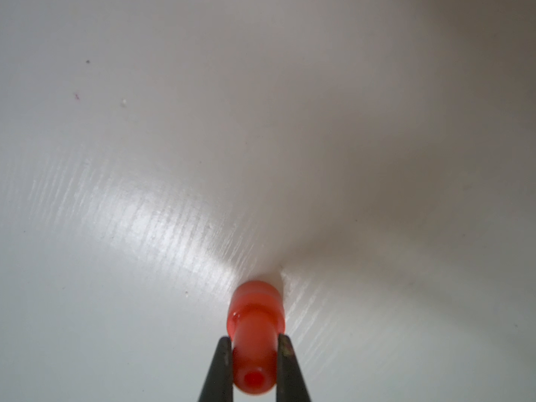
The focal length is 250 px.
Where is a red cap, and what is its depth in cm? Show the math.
Pixel: (257, 319)
Opposite edges: (256, 281), (256, 394)
Apparent size = 394 − 281 = 113 px
True size ≈ 4.2 cm
Distance from the camera = focal length × true size / apparent size = 250 × 4.2 / 113 = 9.3 cm
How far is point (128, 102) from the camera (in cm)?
9.3
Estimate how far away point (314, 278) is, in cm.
11.9
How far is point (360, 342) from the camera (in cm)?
13.0
